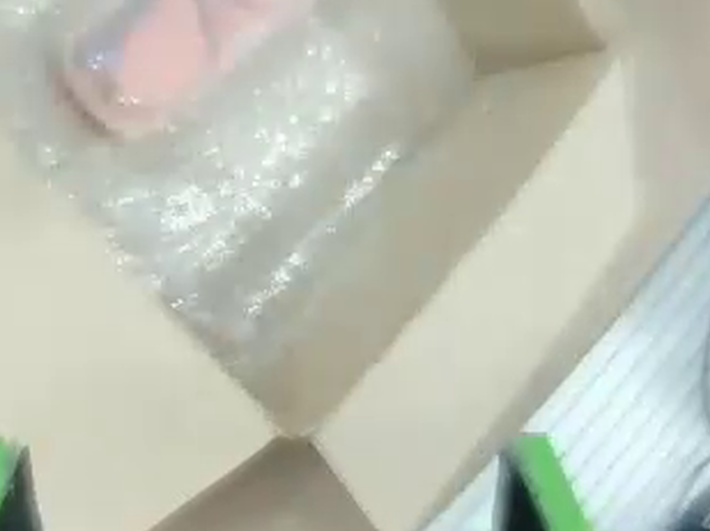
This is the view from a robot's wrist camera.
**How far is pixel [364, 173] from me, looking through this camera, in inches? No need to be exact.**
18 inches

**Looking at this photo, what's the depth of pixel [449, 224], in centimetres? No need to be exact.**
38 centimetres

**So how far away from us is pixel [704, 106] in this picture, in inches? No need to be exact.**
24 inches

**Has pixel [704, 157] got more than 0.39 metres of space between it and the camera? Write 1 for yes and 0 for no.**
1

